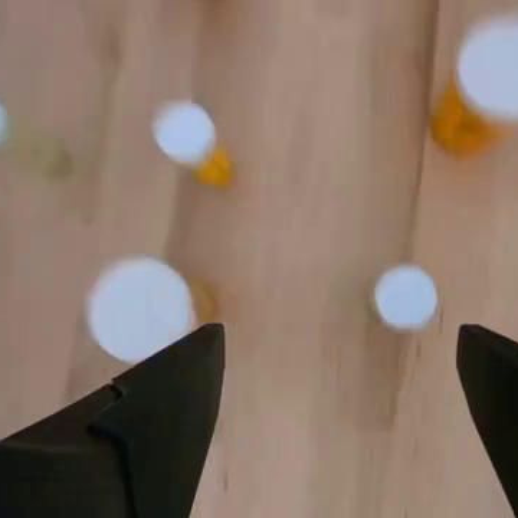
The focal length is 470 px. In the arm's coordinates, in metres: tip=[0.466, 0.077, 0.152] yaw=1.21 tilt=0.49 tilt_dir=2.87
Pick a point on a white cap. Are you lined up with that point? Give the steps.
White cap: pixel (138, 304)
Spot straight below the gripper: (336, 331)
Gap right in the image ≈ -0.086 m
Gap up in the image ≈ 0.012 m
Image right, in the arm's axes = (cos(yaw), sin(yaw)) = (cos(1.21), sin(1.21)) = (0.353, 0.936)
Image up, in the arm's axes = (-sin(yaw), cos(yaw)) = (-0.936, 0.353)
Move = gap right × image right + gap up × image up = -0.086 × (0.353, 0.936) + 0.012 × (-0.936, 0.353) = (-0.042, -0.076) m
New position = tip + move = (0.466, 0.077) + (-0.042, -0.076) = (0.424, 0.001) m
Distance to move = √((-0.042)² + (-0.076)²) = 0.087 m
Lined up (within 0.02 m)? 0.087 ≥ 0.02, so no
